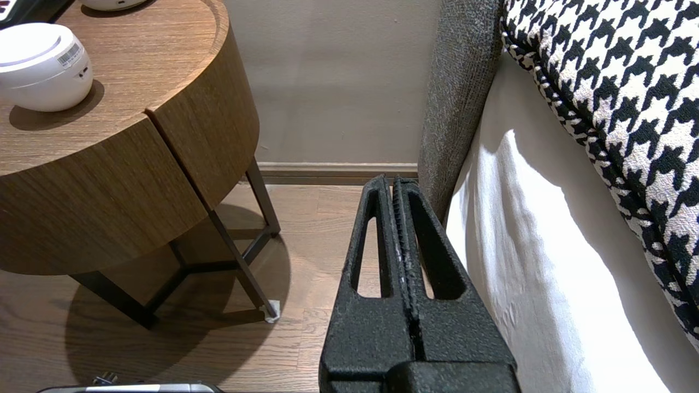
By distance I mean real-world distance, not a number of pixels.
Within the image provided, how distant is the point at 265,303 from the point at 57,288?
522 mm

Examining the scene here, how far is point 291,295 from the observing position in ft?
2.61

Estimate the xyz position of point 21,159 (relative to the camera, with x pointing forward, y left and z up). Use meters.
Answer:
(0.291, 0.276, 0.033)

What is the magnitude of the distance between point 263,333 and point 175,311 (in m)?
0.21

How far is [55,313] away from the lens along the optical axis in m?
0.78

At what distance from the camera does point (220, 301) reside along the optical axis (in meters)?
0.79

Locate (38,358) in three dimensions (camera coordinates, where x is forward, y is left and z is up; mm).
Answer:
(710, 636, -325)

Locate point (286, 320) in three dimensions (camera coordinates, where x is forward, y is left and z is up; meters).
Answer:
(0.754, 0.137, -0.261)

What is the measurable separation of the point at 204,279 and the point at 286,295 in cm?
20.9

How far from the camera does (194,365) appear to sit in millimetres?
691

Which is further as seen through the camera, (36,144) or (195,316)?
(195,316)

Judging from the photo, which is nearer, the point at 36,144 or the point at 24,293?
the point at 36,144

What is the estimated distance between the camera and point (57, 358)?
2.328ft

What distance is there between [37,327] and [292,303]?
55.3 cm

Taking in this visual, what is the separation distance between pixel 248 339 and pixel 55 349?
0.40m

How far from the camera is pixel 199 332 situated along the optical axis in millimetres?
742

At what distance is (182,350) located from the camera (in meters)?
0.72

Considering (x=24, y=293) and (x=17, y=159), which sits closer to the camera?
(x=17, y=159)

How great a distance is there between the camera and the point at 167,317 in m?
0.77

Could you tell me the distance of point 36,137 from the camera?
1.026ft
